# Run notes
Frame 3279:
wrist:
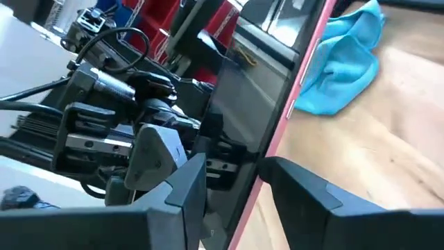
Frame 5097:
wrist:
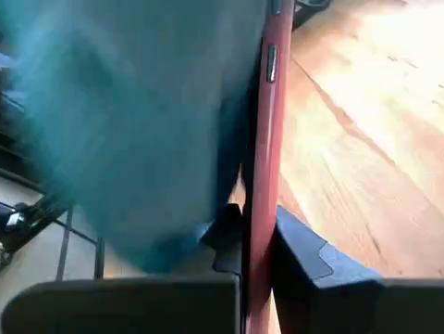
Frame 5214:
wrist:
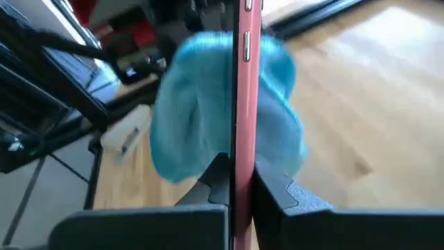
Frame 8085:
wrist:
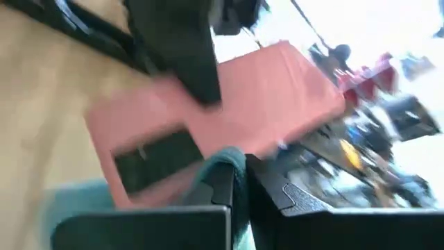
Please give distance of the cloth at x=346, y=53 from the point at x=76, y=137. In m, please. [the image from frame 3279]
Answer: About 0.36 m.
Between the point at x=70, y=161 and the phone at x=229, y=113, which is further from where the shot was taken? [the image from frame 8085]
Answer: The point at x=70, y=161.
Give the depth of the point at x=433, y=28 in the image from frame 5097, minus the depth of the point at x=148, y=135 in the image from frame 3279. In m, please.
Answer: 0.13 m.
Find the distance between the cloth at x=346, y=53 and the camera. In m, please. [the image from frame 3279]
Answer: About 0.34 m.
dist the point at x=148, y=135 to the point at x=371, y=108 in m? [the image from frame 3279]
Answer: About 0.29 m.
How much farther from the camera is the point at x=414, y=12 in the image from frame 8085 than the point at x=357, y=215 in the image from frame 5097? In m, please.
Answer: 2.96 m.
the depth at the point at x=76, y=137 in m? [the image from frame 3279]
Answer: About 0.17 m.
